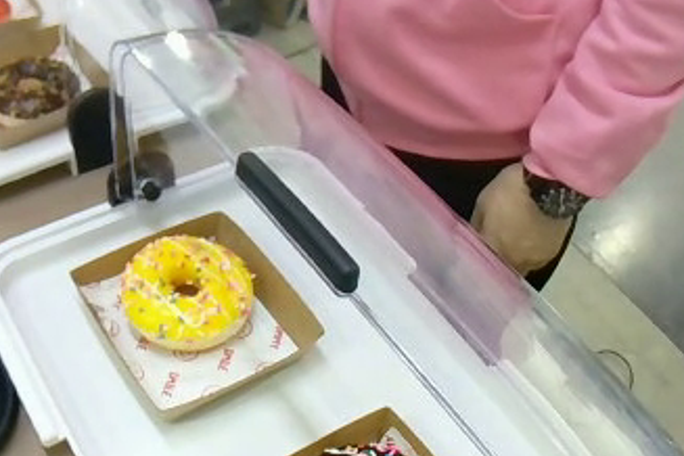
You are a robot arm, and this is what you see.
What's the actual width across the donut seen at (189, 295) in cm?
9.1 centimeters

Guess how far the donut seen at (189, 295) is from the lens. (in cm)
54.2 centimeters

